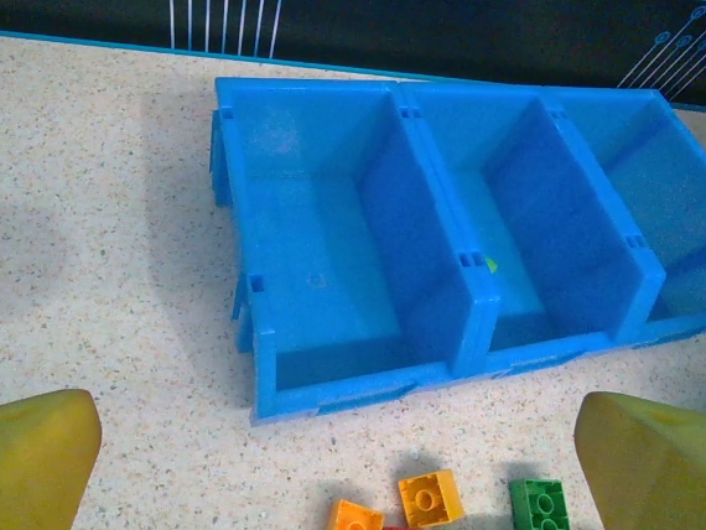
<question>To reach the orange lego at column 431, row 498, which way would the green brick at column 539, row 500 need to slide across the image, right or left? Return JSON.</question>
<answer>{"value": "left"}</answer>
<question>If the camera-carrying gripper advances 0.26 metres, do the fingertips stop short of the point even with the orange lego at column 431, row 498? Return JSON.</question>
<answer>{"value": false}</answer>
<question>Would the gripper fingertips overshoot the green brick at column 539, row 500 given a forward move of 0.37 metres? Return JSON.</question>
<answer>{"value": true}</answer>
<question>Gripper should close in on the orange lego at column 431, row 498. Down or up in the image? Return JSON.</question>
<answer>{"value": "down"}</answer>
